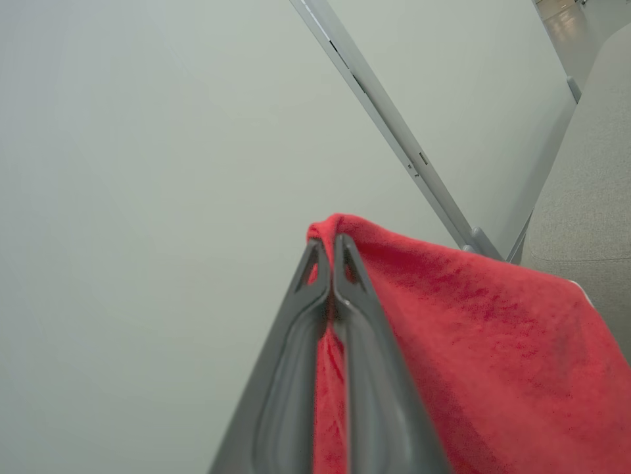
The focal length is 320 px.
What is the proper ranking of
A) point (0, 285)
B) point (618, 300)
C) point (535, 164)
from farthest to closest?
1. point (535, 164)
2. point (618, 300)
3. point (0, 285)

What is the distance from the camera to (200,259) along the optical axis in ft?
1.630

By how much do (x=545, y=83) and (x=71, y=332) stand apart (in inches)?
58.24

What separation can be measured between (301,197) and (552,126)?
1.045 m

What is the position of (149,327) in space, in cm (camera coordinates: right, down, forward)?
(-23.4, 12.8, 45.6)

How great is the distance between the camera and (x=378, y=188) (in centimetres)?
69.5

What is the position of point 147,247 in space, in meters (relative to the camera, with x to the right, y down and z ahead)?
(-0.240, 0.014, 0.459)

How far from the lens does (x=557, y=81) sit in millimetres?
1126

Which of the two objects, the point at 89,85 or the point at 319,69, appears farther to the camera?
the point at 319,69

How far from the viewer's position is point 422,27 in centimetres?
78.7

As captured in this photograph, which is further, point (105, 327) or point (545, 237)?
point (545, 237)

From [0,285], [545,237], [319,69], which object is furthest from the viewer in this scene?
[319,69]

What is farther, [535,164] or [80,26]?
[535,164]

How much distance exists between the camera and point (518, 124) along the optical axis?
3.190 ft

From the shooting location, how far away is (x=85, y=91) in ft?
1.396

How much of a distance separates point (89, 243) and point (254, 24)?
18.21 inches

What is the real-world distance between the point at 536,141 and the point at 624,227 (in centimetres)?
73.8

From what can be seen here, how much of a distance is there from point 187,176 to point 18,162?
20.5 cm

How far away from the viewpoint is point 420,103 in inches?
30.35

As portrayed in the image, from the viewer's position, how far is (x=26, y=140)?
390 millimetres

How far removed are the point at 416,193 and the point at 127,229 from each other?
1.957 ft

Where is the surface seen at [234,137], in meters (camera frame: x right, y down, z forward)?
(-0.134, -0.168, 0.535)

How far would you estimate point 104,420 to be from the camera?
422 mm
